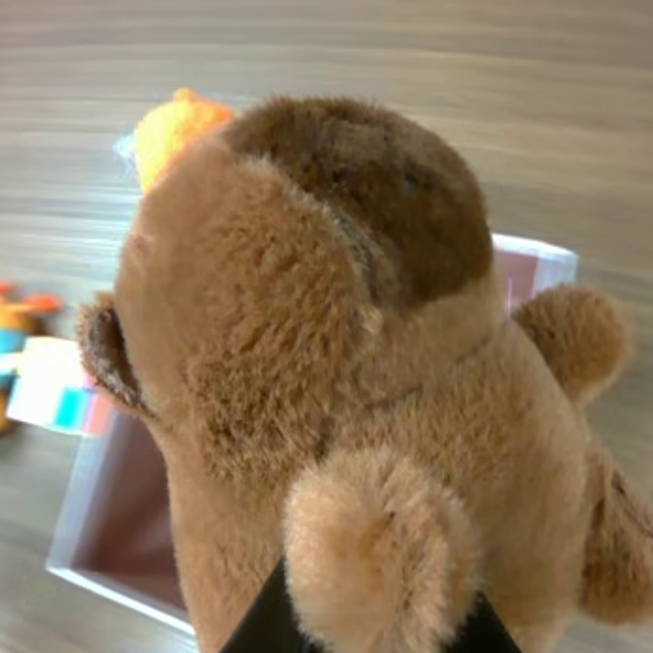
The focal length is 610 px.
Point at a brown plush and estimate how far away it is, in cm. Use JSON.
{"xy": [356, 407], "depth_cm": 7.7}
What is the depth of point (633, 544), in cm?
9.7
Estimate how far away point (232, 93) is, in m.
0.42
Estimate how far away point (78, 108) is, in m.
0.46
